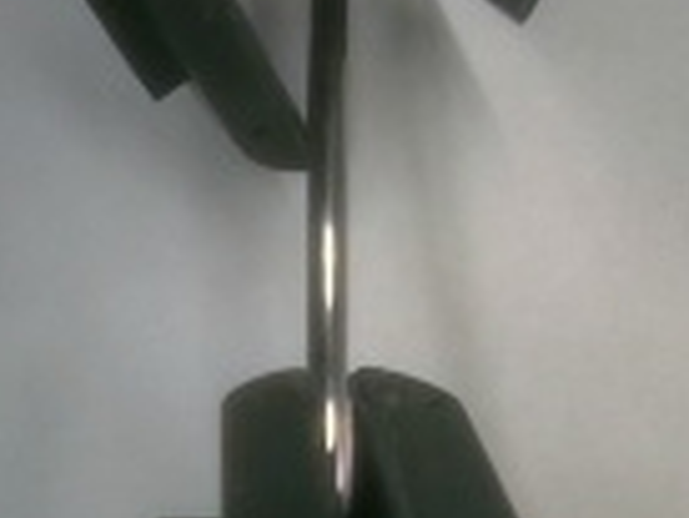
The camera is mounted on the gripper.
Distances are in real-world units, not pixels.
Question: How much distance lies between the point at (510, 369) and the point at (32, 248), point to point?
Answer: 3 inches

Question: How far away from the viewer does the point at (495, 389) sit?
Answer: 6 inches

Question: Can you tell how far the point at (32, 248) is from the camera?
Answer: 6 inches

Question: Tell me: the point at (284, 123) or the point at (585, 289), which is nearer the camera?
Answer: the point at (284, 123)

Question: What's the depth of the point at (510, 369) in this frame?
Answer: 6 inches

